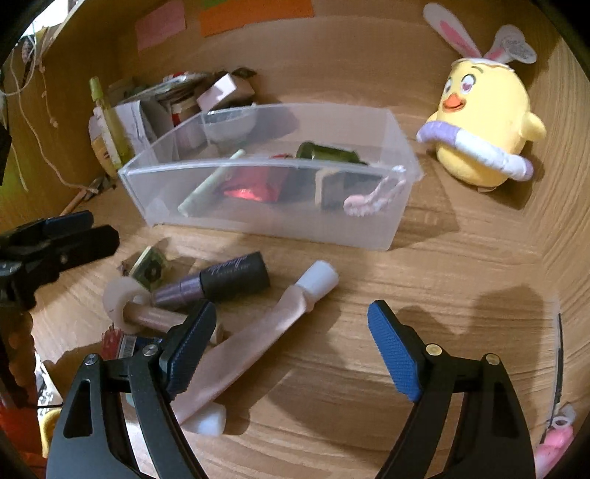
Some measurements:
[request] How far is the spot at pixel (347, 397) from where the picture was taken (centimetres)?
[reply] ~10.6 centimetres
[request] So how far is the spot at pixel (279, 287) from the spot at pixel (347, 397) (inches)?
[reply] ~3.5 inches
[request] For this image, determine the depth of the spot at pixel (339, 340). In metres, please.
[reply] ~0.131 metres
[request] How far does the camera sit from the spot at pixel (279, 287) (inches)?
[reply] ~6.4 inches
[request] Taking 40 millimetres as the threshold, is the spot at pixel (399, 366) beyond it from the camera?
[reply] yep
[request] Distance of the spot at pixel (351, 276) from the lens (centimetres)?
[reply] ~16.2 centimetres
